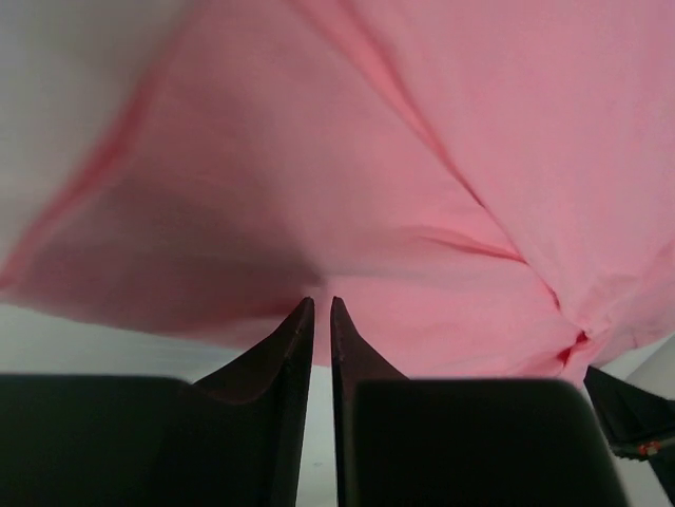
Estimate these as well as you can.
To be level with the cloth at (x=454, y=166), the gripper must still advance 4.8 cm.
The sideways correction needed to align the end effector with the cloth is 5.1 cm right.
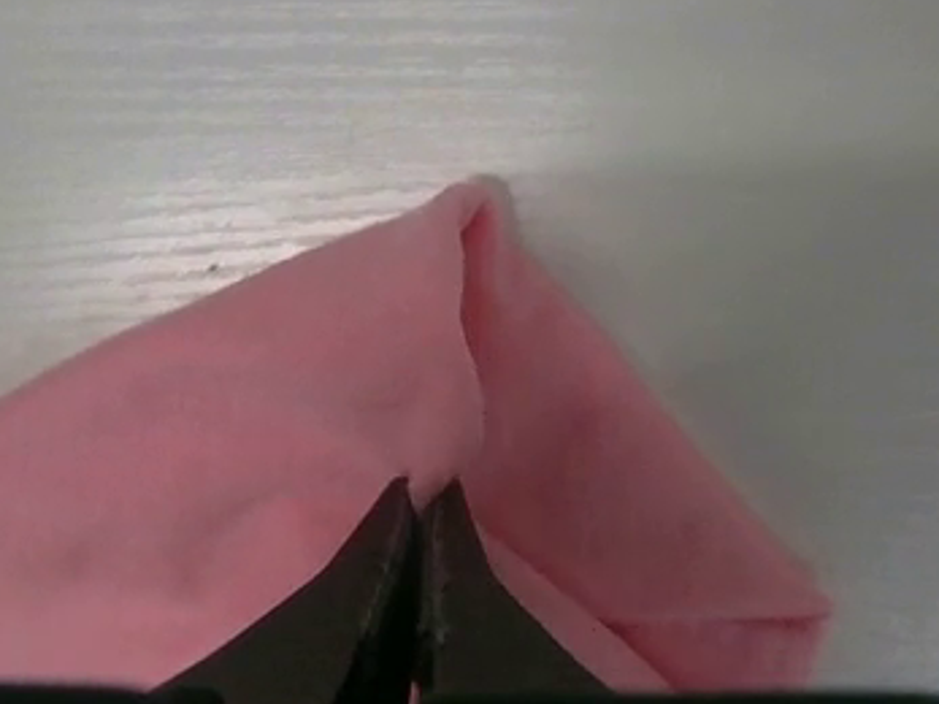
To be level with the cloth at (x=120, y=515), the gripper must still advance 0.7 cm.
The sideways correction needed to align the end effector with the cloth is 4.8 cm left.
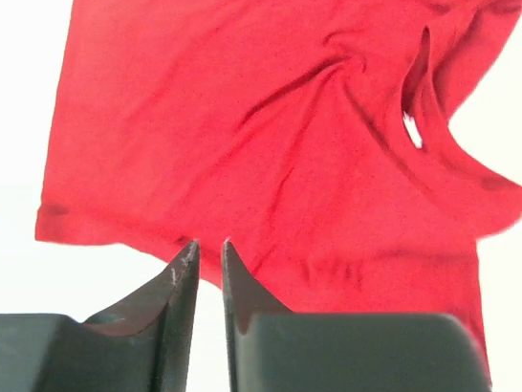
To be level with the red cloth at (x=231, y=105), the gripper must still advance 28.5 cm.
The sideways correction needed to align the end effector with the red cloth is 1.2 cm right.
